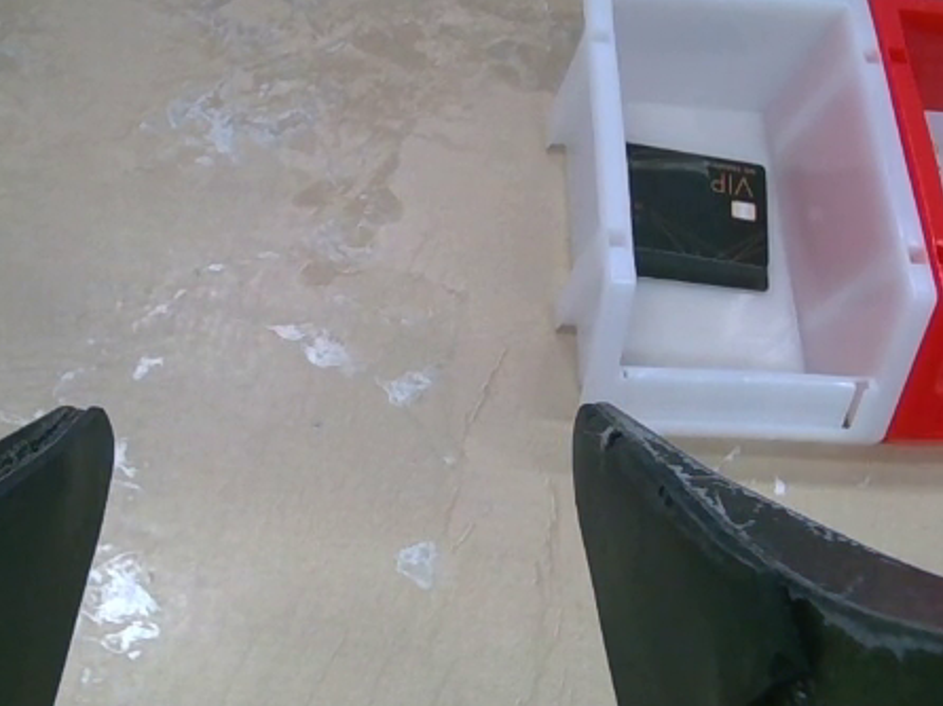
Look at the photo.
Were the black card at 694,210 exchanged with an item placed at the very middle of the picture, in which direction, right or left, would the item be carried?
Right.

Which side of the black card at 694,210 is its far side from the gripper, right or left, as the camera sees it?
Right.

